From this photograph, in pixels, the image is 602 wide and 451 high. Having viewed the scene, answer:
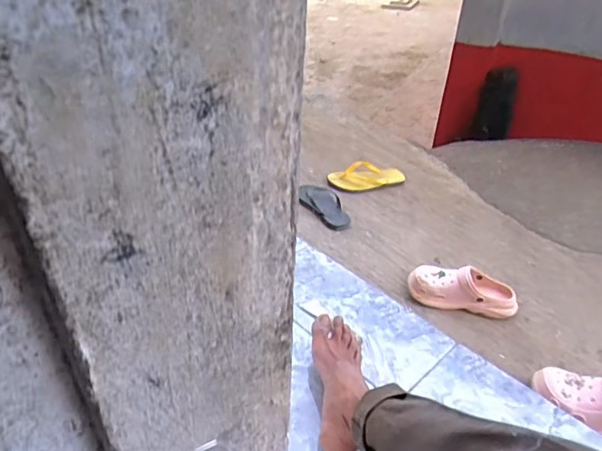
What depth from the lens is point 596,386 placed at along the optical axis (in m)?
0.943

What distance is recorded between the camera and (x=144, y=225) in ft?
0.323

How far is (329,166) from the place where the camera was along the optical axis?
1.632 metres

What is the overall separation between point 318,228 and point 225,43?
4.071ft

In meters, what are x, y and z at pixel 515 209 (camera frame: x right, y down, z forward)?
(0.644, -0.047, 1.529)

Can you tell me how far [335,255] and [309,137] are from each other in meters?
0.546

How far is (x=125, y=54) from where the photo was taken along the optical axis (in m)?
0.079

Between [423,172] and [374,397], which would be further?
[423,172]

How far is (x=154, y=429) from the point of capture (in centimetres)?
13.5

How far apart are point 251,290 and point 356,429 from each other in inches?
24.98

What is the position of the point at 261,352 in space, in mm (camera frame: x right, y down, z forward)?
(-13, 40, 155)

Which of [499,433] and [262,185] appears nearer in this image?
[262,185]

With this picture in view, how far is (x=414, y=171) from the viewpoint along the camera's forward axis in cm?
163.3

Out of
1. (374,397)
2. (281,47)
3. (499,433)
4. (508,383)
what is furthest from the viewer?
(508,383)

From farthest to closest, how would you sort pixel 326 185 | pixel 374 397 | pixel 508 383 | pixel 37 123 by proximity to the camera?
pixel 326 185
pixel 508 383
pixel 374 397
pixel 37 123

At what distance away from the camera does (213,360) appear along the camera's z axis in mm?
138

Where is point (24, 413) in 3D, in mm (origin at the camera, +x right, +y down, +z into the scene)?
(-64, 44, 110)

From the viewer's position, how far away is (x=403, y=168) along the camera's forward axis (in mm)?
1658

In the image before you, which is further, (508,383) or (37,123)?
(508,383)

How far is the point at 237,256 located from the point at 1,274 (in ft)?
0.175

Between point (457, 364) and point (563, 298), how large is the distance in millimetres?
466

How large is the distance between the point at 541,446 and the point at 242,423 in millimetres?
378

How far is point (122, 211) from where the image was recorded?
0.306ft
